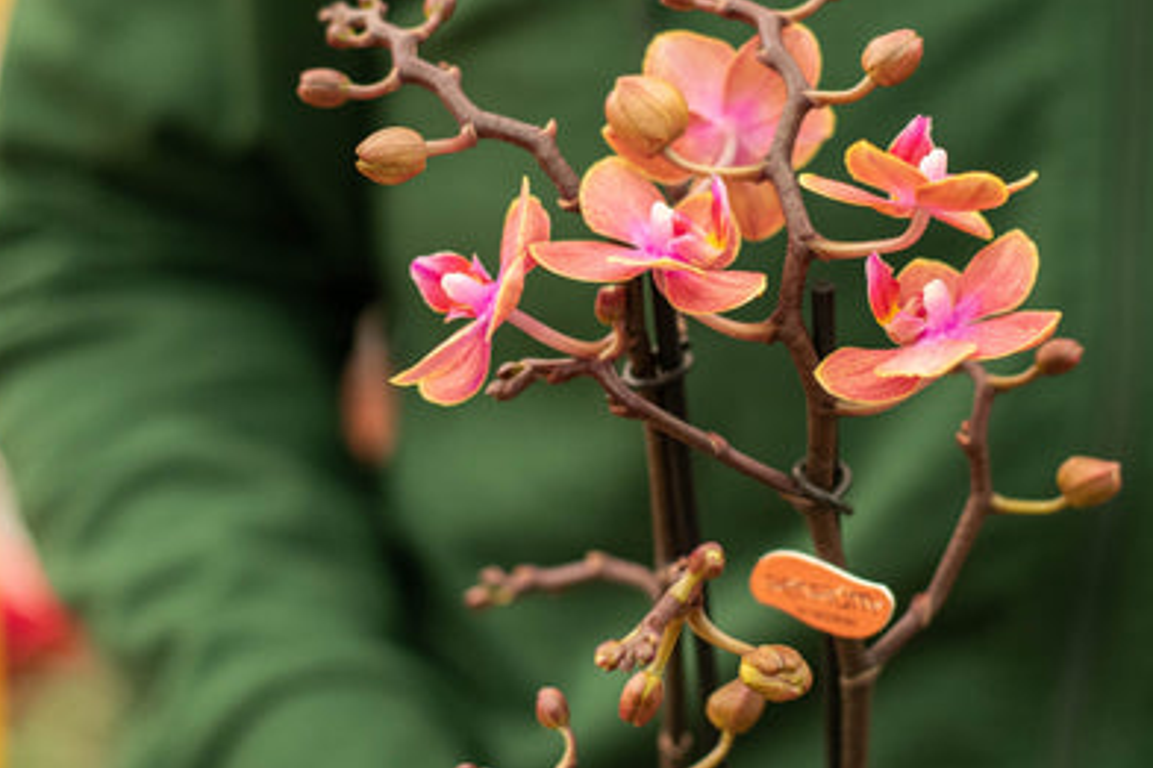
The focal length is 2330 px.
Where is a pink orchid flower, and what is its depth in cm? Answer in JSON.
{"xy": [939, 322], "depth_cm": 43.6}
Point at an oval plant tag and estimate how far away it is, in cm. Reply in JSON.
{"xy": [822, 592], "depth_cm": 44.5}
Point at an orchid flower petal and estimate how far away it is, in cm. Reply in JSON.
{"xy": [589, 260], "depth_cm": 42.7}
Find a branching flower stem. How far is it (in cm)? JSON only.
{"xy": [960, 528], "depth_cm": 45.2}
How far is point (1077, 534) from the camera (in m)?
0.775
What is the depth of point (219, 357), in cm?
97.3
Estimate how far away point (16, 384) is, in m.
0.974
